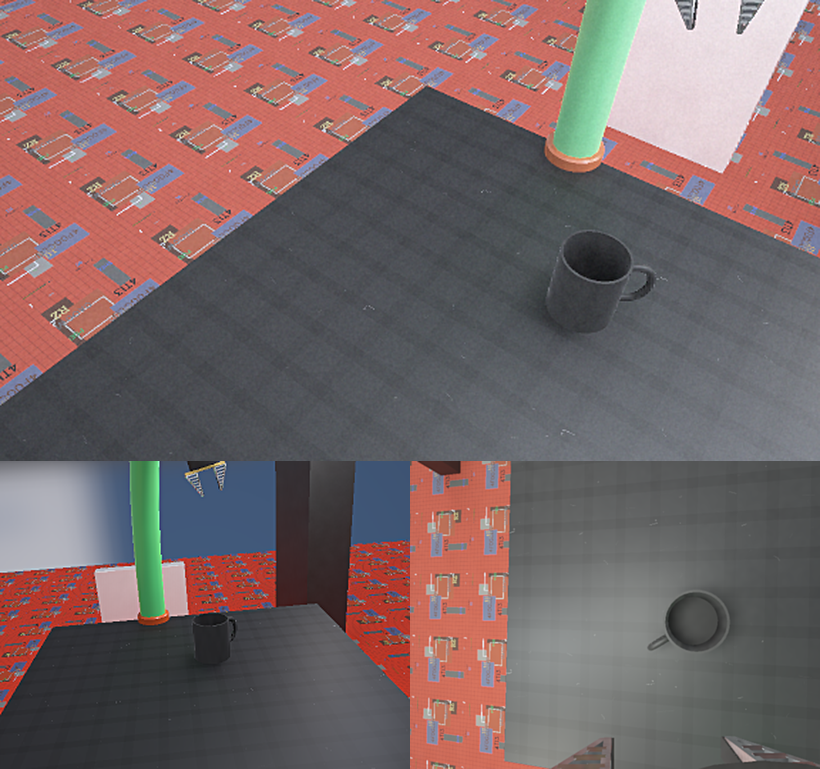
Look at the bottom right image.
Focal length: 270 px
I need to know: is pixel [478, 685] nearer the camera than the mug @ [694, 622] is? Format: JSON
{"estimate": false}
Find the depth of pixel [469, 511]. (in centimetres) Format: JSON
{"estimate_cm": 157.4}
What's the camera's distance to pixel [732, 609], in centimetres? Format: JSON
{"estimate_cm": 42.6}
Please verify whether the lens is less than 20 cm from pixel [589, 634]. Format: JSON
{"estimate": false}
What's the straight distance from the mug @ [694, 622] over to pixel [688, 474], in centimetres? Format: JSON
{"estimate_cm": 24.3}
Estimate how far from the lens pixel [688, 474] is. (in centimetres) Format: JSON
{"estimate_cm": 44.3}
